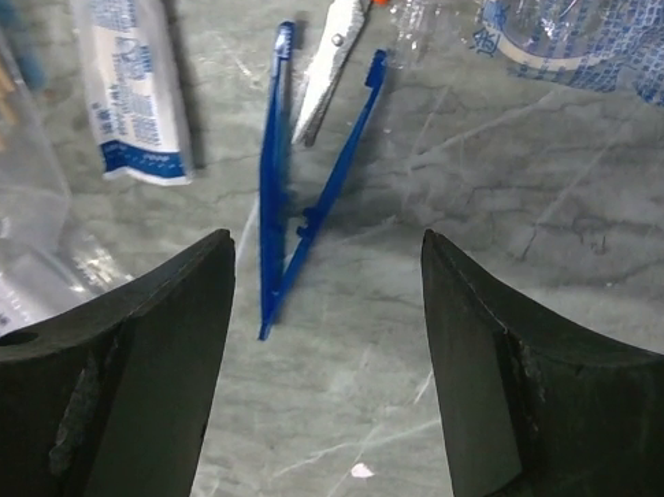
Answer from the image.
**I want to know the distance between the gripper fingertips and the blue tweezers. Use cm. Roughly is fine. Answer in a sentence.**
The blue tweezers lies roughly 4 cm from the fingertips.

